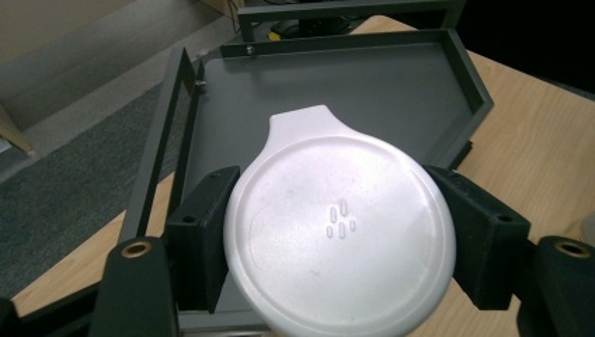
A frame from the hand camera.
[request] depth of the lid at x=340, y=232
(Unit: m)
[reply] 0.090 meters.
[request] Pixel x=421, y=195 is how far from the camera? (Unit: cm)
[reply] 9.1 centimeters.
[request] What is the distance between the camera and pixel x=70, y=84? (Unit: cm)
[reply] 169.1 centimeters.
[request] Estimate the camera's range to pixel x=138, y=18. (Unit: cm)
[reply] 202.4 centimeters.
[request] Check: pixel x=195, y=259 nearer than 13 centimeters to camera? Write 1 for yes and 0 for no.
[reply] 1
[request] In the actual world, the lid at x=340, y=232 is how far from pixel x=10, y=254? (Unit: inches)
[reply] 62.6 inches.
